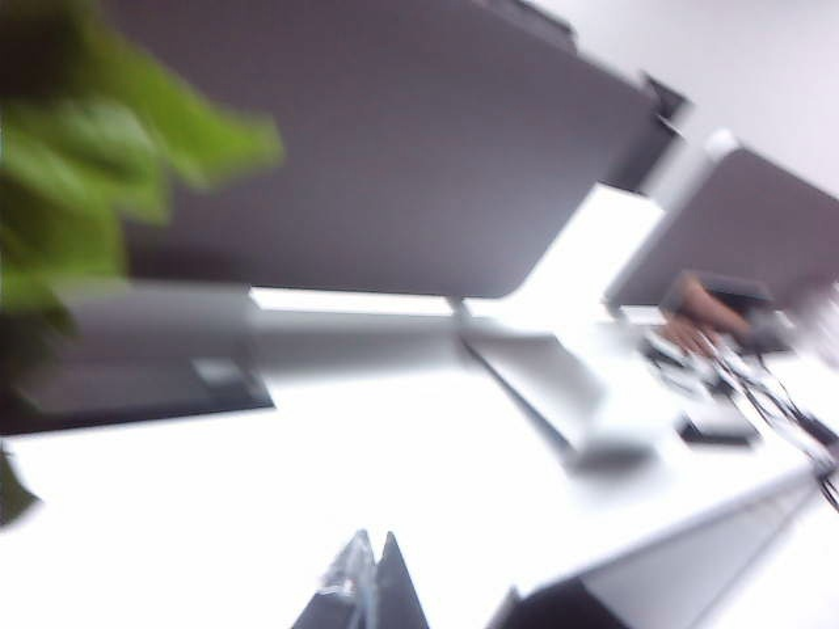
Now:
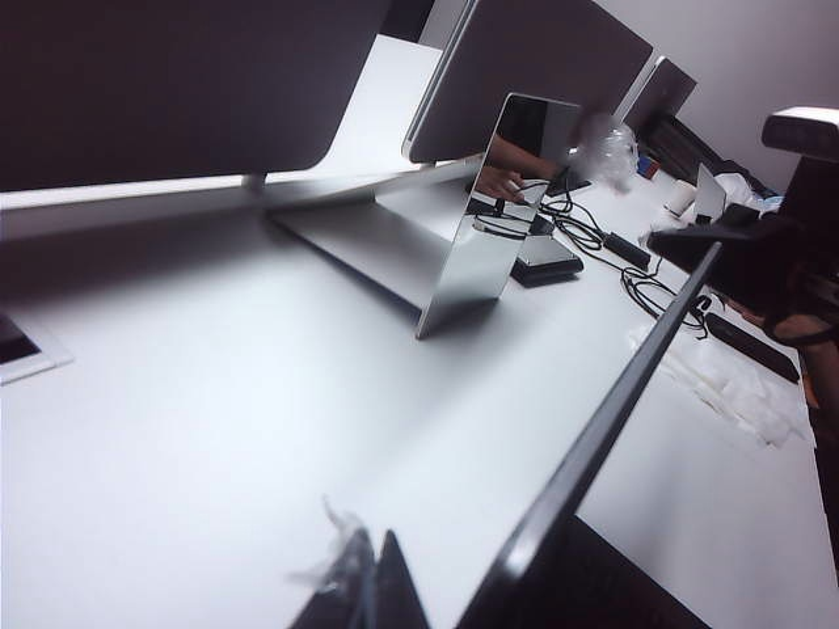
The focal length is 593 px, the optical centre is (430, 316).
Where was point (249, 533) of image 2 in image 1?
hidden
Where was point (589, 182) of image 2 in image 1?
[792, 351]
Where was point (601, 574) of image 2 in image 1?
out of view
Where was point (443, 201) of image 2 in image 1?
[621, 347]
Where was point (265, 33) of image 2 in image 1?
[487, 202]
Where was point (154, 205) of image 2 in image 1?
[377, 317]
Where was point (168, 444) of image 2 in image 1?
[349, 503]
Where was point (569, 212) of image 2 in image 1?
[760, 380]
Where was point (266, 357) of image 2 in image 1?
[433, 454]
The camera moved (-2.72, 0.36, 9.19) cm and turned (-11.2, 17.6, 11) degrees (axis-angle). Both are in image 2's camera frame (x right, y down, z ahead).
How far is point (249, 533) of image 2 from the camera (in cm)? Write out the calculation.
Same point in image 1: hidden, so can't triangulate
Depth by eye ~ 32.4 cm
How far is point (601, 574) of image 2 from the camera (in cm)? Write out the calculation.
Same point in image 1: out of view, so can't triangulate
Depth by eye ~ 39.5 cm
